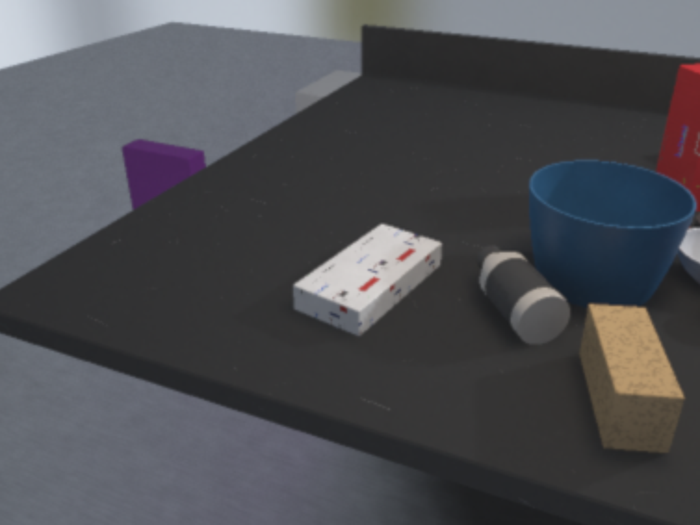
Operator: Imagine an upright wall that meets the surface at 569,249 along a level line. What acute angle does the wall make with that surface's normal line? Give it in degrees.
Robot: 81 deg.
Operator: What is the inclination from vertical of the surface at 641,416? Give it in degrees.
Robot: 0 deg.
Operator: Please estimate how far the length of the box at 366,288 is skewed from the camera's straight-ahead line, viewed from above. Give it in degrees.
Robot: 36 deg.
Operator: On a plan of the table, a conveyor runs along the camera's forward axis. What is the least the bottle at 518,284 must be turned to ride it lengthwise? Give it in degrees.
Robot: 14 deg.
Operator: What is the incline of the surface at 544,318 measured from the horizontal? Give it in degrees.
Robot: 90 deg.
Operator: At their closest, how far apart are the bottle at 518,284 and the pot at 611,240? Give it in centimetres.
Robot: 1.8 centimetres.
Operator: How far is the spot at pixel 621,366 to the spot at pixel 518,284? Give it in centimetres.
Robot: 14.2 centimetres.
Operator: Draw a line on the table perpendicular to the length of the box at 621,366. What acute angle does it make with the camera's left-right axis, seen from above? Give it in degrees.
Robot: 8 deg.
